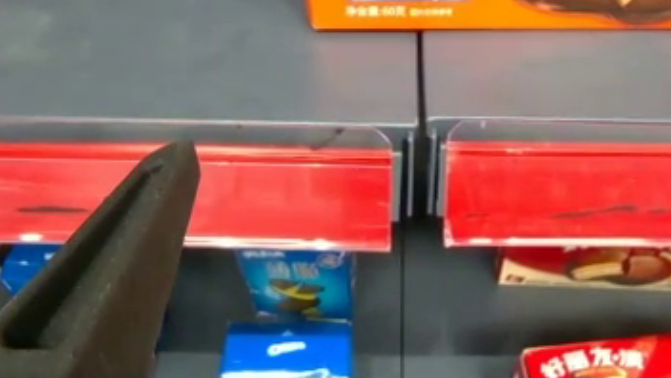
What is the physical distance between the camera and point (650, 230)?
0.233m

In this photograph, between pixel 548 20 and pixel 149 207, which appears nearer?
pixel 149 207

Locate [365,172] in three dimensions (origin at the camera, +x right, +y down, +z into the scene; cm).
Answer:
(1.2, -0.6, 23.5)

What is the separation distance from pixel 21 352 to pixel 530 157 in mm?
187

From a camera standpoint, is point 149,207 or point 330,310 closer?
point 149,207

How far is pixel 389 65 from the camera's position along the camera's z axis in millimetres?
251

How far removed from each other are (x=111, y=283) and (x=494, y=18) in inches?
8.36

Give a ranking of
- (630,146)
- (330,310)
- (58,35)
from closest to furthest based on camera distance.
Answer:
(630,146)
(58,35)
(330,310)

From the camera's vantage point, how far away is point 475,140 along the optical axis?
23.3 centimetres

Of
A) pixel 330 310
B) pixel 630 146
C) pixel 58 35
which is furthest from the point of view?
pixel 330 310

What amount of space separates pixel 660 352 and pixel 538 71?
0.343 metres

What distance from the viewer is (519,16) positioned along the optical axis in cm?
25.5

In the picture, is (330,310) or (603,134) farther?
(330,310)

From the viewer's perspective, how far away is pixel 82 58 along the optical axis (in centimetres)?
26.5

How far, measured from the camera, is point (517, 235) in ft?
0.782

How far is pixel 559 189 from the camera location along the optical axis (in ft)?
0.758

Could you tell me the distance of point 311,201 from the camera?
0.244 m

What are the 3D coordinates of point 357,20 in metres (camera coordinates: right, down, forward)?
(0.010, -0.071, 0.260)

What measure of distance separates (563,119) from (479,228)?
5.3 centimetres

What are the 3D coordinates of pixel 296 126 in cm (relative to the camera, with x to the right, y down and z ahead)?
(-1.4, -2.3, 23.6)

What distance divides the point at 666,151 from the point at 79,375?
0.701 ft

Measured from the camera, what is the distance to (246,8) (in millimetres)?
280
